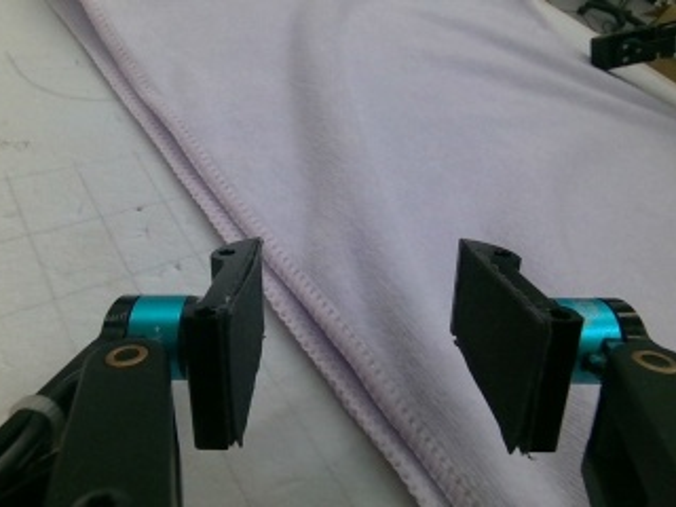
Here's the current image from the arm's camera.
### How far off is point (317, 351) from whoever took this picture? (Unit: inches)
5.1 in

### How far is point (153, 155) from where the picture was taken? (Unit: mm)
160 mm

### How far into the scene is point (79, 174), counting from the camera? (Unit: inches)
5.7 in

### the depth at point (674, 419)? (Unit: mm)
58 mm

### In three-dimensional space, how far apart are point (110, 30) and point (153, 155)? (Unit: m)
0.082 m

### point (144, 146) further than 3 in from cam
Yep

